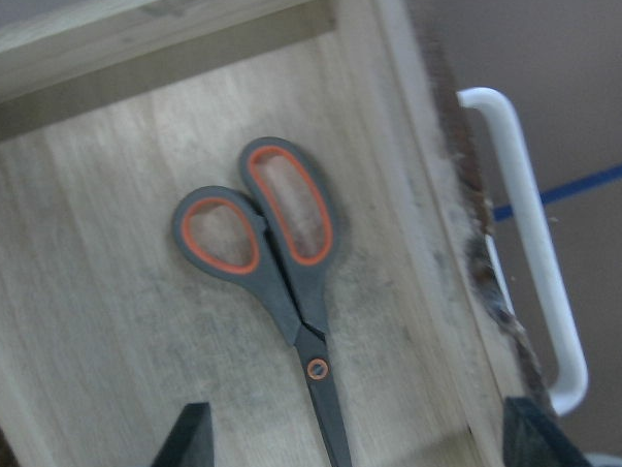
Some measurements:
Distance of the spot at column 219, row 402 from the lens (centimetres)? Answer: 24.9
In terms of distance from the camera, by what margin does the spot at column 393, row 331 exceed the spot at column 41, row 81 (centimetres)? Answer: 3.8
Work out how far the spot at column 235, row 328 is from the camera's viewpoint. Give it in centimetres. Answer: 24.7
From this vantage point, how far off is the spot at column 32, row 425 (centimetres)? Answer: 24.2
Would you say the spot at column 188, row 316 lies more than 50 centimeters from where the camera is? Answer: No
